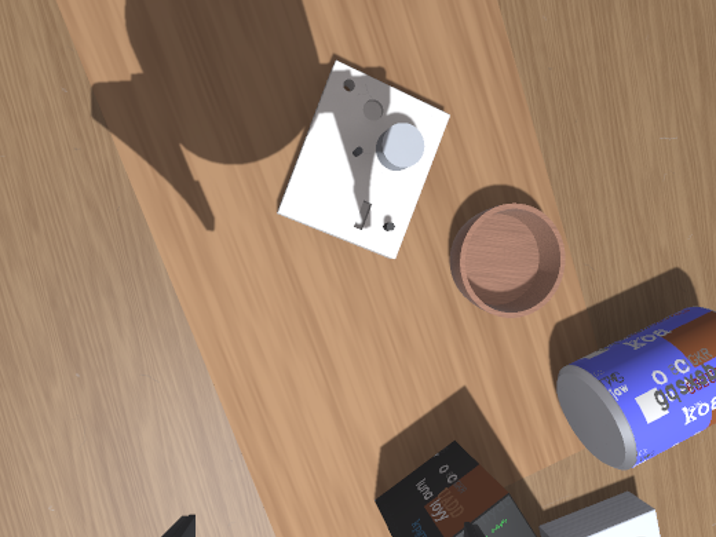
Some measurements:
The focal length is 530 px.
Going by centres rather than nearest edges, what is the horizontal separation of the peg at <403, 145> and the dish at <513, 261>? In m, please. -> 0.104
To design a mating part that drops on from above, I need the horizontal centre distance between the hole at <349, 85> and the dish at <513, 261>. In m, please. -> 0.152
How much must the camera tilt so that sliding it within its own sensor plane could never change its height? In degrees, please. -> 12
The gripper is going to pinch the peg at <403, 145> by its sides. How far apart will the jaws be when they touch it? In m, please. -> 0.026
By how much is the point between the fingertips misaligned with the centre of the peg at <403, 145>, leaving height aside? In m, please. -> 0.162
